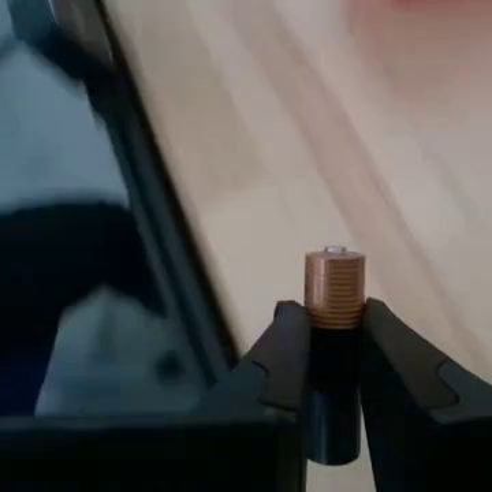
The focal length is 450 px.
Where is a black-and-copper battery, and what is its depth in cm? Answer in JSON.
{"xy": [332, 265], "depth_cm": 9.3}
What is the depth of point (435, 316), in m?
0.188
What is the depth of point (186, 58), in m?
0.265
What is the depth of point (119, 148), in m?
0.258
